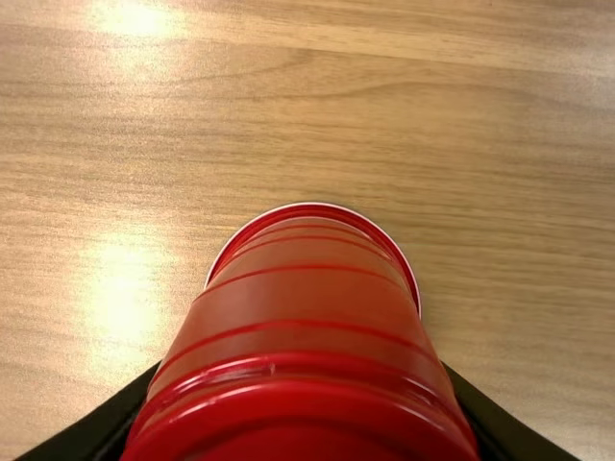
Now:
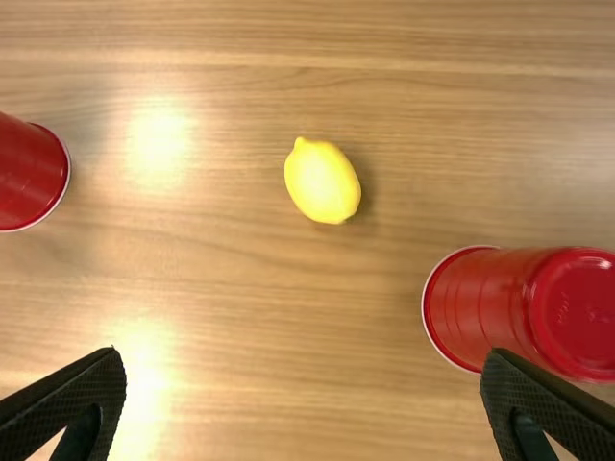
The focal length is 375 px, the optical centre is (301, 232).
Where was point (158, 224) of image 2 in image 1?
[34, 355]
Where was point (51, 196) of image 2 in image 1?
out of view
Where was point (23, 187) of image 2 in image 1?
out of view
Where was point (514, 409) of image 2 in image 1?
on the gripper
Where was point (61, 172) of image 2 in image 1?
out of view
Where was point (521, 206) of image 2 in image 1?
out of view
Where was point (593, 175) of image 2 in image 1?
out of view
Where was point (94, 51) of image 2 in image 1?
out of view
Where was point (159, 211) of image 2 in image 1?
[35, 333]
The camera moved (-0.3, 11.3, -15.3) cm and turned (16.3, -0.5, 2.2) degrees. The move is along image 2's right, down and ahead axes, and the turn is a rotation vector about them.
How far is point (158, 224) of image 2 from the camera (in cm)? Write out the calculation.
Match in image 1: (34, 355)
Lens distortion: small
Corrected for the turn = (34, 355) rotated by (-16.3, 0.5, -2.2) degrees = (6, 500)
Shift in y = 500 - 224 = 276 px
Pixels from centre = 500 - 232 = 268 px
Depth = (focal length * move down - pixels from centre * move ahead) / shift = (375 * 11.3 - 268 * (-15.3)) / 276 = (4237.5 - (-4100.4)) / 276 = 8337.9 / 276 = 30.2 cm
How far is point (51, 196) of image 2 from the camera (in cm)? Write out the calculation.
Match in image 1: out of view, so can't triangulate
Depth ~ 30.0 cm
